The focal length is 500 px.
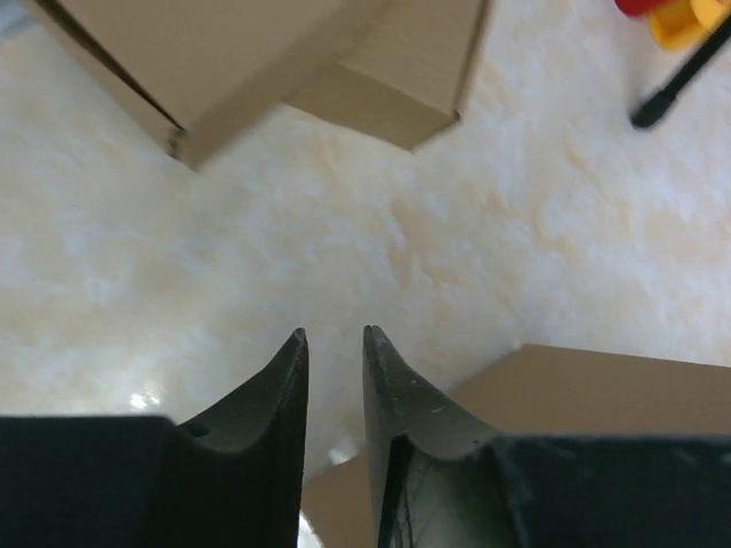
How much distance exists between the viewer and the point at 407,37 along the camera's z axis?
0.237 m

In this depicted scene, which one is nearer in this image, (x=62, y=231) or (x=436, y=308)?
(x=62, y=231)

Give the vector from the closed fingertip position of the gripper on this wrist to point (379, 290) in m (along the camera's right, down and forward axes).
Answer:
(0.016, -0.010, 0.131)

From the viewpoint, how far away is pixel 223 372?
24.8 cm

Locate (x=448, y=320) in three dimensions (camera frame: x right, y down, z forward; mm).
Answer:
(48, 27, 293)

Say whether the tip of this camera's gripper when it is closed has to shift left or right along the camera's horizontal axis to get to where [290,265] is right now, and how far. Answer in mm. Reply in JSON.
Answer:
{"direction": "left", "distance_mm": 32}

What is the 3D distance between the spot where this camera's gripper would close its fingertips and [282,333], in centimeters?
11.7

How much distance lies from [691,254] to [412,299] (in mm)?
223

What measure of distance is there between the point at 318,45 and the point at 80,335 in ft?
0.560

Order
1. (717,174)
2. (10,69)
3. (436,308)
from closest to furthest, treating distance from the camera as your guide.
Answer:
(10,69), (436,308), (717,174)

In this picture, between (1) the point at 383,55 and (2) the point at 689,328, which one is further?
(2) the point at 689,328

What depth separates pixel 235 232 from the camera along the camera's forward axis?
254 mm

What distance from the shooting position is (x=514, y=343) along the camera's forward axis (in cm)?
30.8

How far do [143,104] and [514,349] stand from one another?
0.244 metres

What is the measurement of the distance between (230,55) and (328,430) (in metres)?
0.189

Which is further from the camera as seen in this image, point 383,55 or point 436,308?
point 436,308

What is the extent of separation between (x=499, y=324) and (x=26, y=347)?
0.254 meters

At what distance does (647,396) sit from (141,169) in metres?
0.249

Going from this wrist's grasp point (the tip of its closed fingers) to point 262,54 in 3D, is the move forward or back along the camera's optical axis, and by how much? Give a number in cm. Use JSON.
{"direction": "forward", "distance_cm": 2.9}

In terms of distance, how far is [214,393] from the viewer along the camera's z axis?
24.6 centimetres

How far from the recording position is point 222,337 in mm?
249

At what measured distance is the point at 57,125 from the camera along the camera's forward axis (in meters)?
0.228

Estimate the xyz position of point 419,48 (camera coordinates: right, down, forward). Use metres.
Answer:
(0.026, -0.109, 0.239)

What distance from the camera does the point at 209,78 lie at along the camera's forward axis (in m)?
0.171

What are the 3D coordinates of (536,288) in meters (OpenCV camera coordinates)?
(0.107, 0.009, 0.316)

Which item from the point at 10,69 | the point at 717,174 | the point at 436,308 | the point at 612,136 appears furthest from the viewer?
the point at 717,174

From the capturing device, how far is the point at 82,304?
0.227 meters
